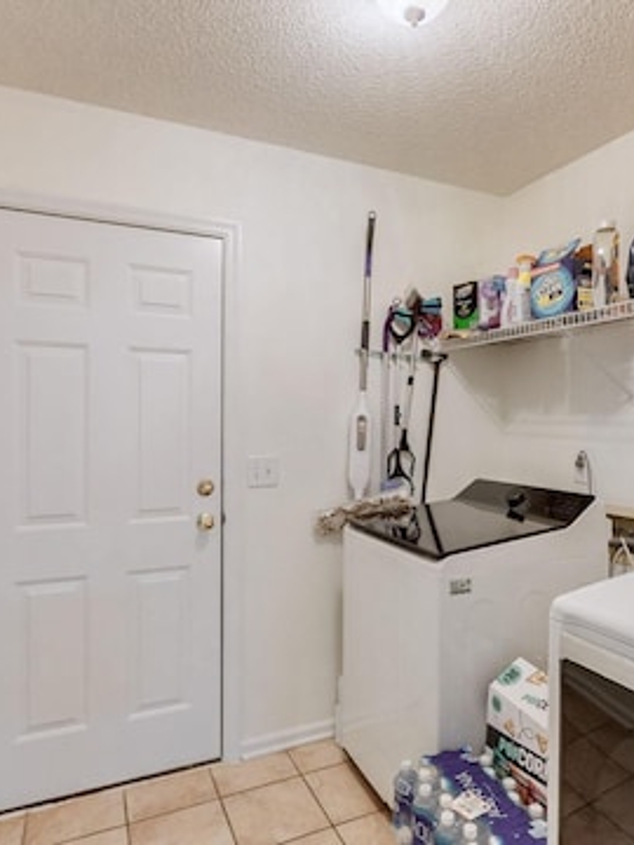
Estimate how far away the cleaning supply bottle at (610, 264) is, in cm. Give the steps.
Edges: (607, 220), (608, 305)
Actual span ≈ 26.5 cm
Span in the image = √((608 - 607)² + (305 - 220)²) = 85 px
Focal length ≈ 600 px
Depth = focal length · actual span / span in the image = 600 · 26.5 / 85 = 187.1 cm
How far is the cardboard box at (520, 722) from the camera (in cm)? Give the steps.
Edges: (523, 657), (523, 798)
Actual span ≈ 37.5 cm
Span in the image = 798 - 657 = 141 px
Depth = focal length · actual span / span in the image = 600 · 37.5 / 141 = 159.6 cm
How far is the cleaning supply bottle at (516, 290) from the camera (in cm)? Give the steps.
Edges: (520, 254), (516, 325)
Actual span ≈ 25.0 cm
Span in the image = √((520 - 516)² + (325 - 254)²) = 71 px
Depth = focal length · actual span / span in the image = 600 · 25.0 / 71 = 211.3 cm
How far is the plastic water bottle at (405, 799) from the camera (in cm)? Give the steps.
Edges: (407, 760), (402, 828)
Actual span ≈ 19.2 cm
Span in the image = √((407 - 402)² + (828 - 760)²) = 68 px
Depth = focal length · actual span / span in the image = 600 · 19.2 / 68 = 169.4 cm
